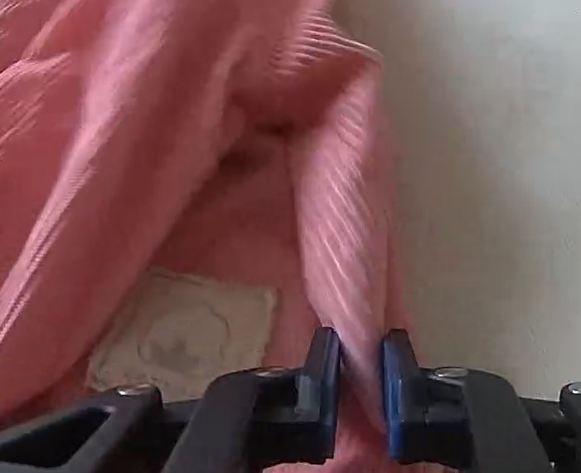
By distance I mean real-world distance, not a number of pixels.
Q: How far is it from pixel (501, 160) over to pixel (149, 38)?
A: 13 cm.
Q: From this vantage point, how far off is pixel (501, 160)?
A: 21 cm.
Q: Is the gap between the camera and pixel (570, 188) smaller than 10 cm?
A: No.
